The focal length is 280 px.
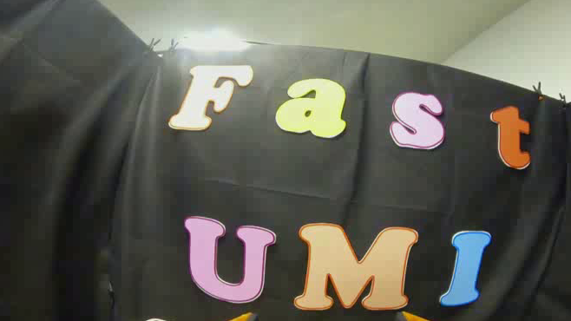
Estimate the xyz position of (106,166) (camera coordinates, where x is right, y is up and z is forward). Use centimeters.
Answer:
(-64.7, -0.2, 84.6)

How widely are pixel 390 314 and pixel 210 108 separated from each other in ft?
3.091

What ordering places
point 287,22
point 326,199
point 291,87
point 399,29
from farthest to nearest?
point 287,22
point 399,29
point 291,87
point 326,199

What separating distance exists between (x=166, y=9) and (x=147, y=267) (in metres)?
2.508

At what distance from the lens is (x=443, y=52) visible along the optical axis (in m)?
1.920

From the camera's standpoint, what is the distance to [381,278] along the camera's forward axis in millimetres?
681

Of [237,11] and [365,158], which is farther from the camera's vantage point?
[237,11]

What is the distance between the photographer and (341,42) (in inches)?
87.91

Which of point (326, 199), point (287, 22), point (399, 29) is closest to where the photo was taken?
point (326, 199)

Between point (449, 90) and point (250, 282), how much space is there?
0.957 meters

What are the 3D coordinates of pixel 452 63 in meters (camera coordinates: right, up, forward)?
(1.301, 0.945, 1.835)

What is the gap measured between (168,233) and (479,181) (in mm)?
1003

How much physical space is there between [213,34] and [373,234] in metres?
2.603

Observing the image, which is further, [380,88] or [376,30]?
[376,30]

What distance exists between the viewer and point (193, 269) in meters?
0.778

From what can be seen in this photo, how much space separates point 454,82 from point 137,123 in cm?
114.6

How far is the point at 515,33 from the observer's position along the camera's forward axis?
3.403ft

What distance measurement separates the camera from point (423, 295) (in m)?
0.656

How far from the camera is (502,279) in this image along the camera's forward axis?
1.971 ft

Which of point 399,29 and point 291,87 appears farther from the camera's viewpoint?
point 399,29

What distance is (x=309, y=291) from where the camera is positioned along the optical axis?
0.703 m

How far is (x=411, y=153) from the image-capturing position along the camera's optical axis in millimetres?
759

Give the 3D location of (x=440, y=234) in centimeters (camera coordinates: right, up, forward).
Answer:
(44.8, -24.1, 68.9)
